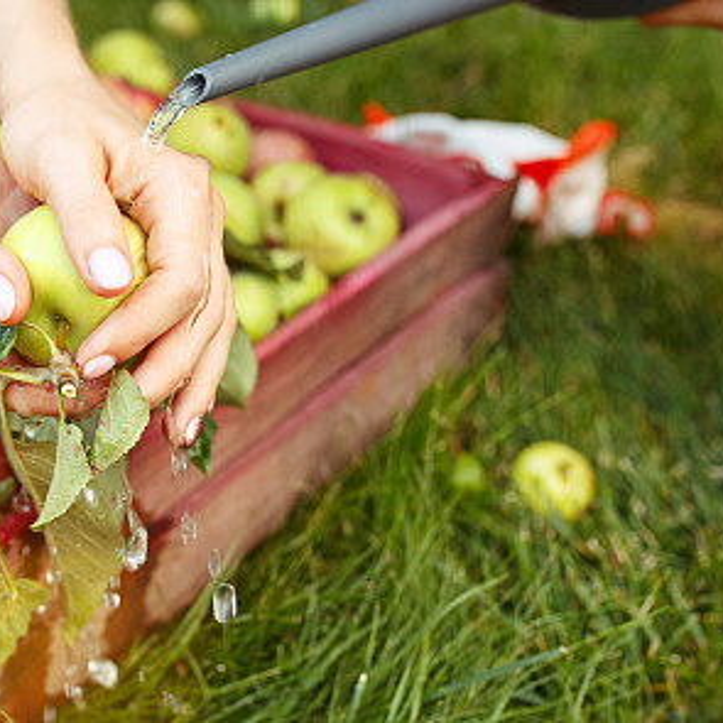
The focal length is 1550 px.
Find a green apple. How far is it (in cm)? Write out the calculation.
Location: (62, 285)
Endpoints: (45, 363), (52, 211)
Size in the image = sqrt((52 - 45)^2 + (363 - 211)^2) = 152 px
True size ≈ 6.0 cm
Distance from the camera = focal length * true size / size in the image = 1550 * 6.0 / 152 = 61.2 cm
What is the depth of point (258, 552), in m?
0.844
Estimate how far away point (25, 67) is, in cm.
72.1
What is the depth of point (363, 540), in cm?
85.4
